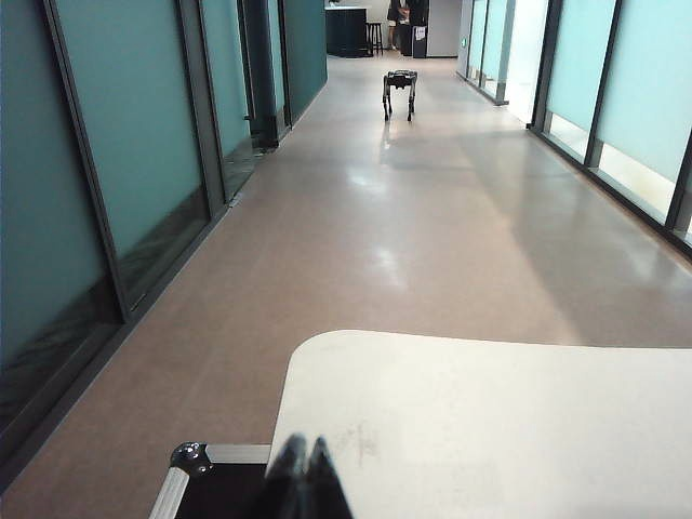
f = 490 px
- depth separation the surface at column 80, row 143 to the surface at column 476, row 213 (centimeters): 115
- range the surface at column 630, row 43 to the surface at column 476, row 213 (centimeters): 111
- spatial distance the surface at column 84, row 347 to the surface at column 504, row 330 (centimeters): 124
